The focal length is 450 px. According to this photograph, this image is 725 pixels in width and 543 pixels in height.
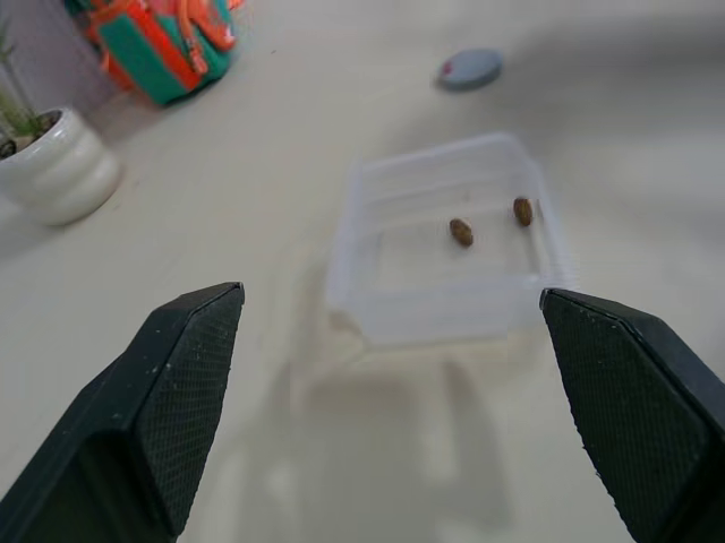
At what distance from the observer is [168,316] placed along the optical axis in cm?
7.7

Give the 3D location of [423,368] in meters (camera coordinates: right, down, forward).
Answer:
(0.026, 0.042, 0.194)

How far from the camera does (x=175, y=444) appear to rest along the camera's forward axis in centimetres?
6.8

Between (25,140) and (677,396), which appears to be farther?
(25,140)

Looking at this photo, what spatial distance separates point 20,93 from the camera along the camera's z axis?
438 mm

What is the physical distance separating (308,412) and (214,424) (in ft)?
0.40

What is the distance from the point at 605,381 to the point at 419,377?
0.12 metres

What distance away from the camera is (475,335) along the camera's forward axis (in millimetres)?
197

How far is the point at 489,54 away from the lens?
0.34m

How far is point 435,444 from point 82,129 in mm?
399

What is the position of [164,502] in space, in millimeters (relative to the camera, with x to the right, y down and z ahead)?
(-29, 34, 64)

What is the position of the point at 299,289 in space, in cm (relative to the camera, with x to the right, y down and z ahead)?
(-3.5, 0.9, 24.9)

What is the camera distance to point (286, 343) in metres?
0.23

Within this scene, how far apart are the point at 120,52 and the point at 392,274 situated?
0.39m

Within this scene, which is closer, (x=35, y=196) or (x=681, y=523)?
(x=681, y=523)

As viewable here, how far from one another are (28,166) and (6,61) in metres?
0.14

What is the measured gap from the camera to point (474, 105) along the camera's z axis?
0.31 meters

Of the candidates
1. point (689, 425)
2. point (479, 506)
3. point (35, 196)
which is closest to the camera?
point (689, 425)

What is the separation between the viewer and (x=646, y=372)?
0.223ft

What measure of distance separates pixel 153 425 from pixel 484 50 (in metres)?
0.37

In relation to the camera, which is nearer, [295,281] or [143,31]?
[295,281]

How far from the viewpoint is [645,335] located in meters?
0.07

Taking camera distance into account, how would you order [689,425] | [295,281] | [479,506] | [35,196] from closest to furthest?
[689,425], [479,506], [295,281], [35,196]
